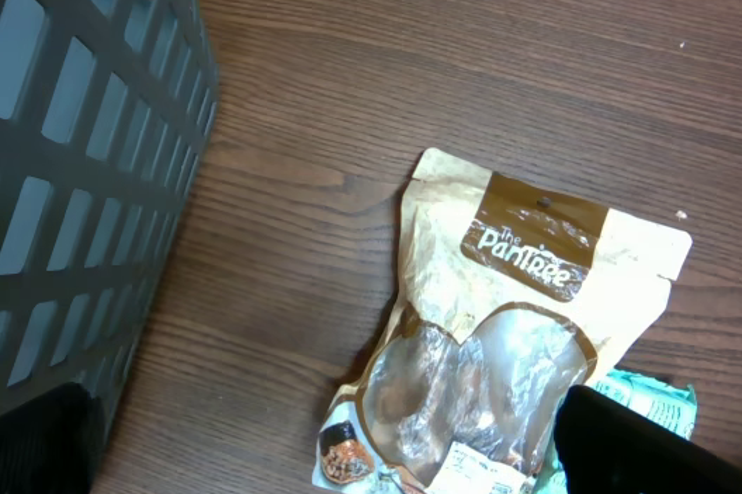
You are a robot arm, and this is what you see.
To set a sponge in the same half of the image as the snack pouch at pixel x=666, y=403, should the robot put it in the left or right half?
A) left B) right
B
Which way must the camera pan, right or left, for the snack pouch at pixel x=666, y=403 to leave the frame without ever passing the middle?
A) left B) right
A
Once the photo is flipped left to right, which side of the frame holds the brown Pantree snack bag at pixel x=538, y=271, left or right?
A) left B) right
A
